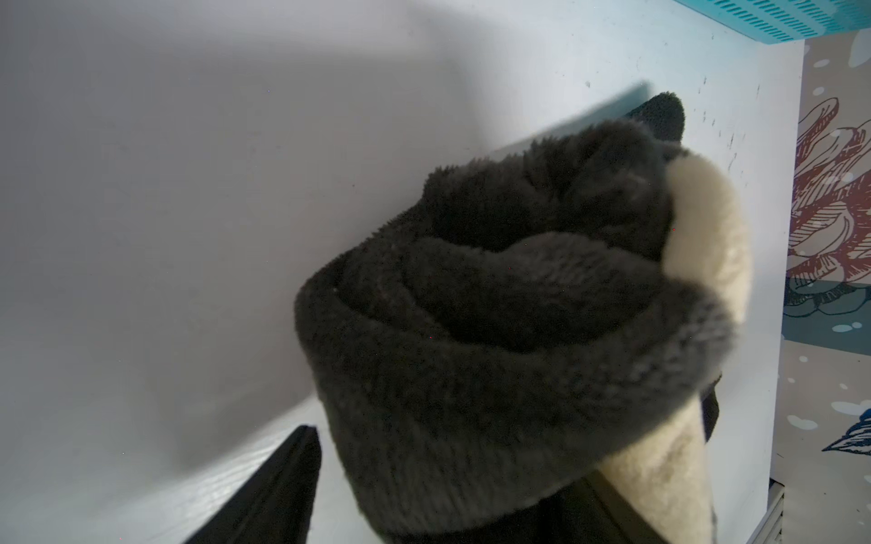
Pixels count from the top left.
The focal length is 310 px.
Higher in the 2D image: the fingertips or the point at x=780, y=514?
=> the fingertips
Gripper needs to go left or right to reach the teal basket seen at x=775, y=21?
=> right
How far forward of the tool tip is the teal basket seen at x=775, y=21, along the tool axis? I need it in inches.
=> 8.7 inches
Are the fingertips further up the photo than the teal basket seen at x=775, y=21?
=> no
